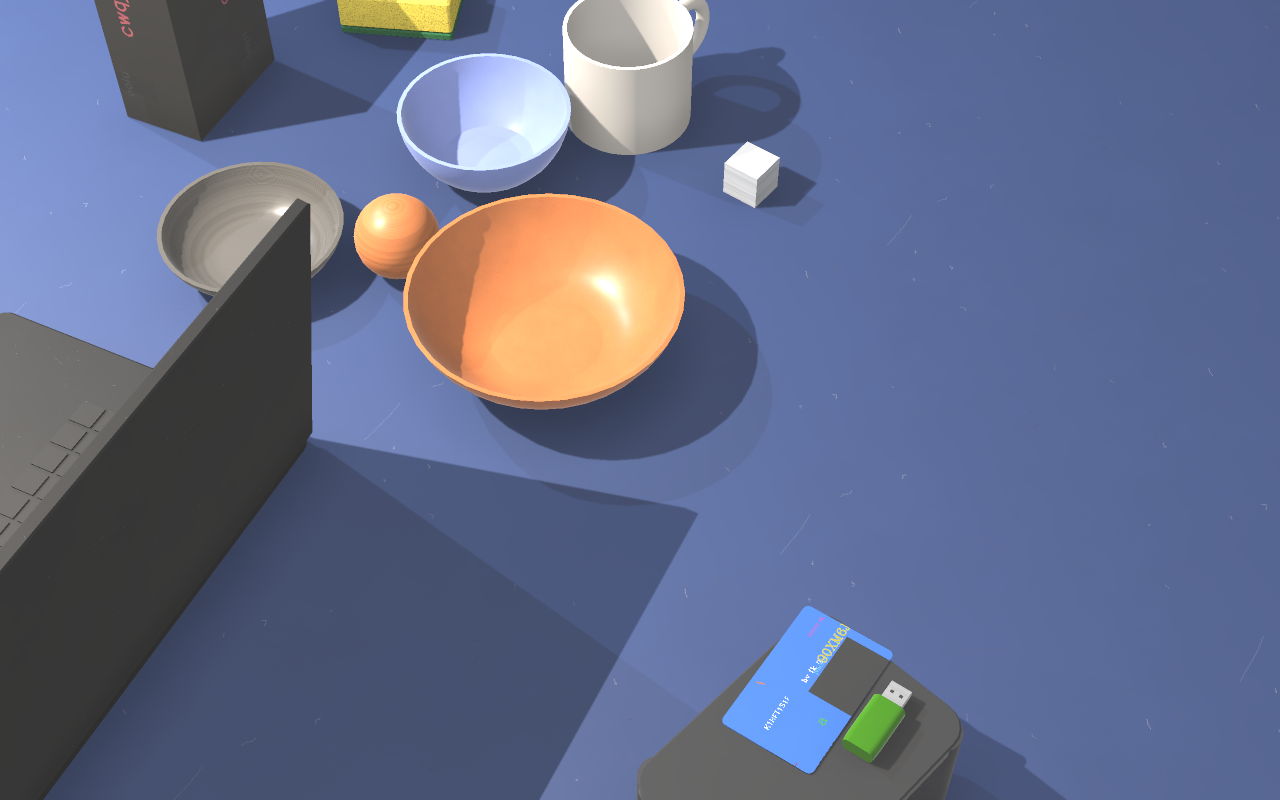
[INFO] range to the block at pixel (x=751, y=174): 1232 mm
[INFO] distance camera to the ball at pixel (x=393, y=233): 1164 mm
[INFO] distance from the USB stick at pixel (x=877, y=722) to the ball at pixel (x=393, y=233): 466 mm
[INFO] nearer the camera, the point at (x=683, y=394) or the USB stick at pixel (x=877, y=722): the USB stick at pixel (x=877, y=722)
[INFO] camera range to the point at (x=1121, y=351): 1168 mm
[INFO] straight-line distance the point at (x=674, y=602) to the point at (x=753, y=774): 165 mm
[INFO] the bowl at pixel (x=484, y=120) range from camera: 1294 mm
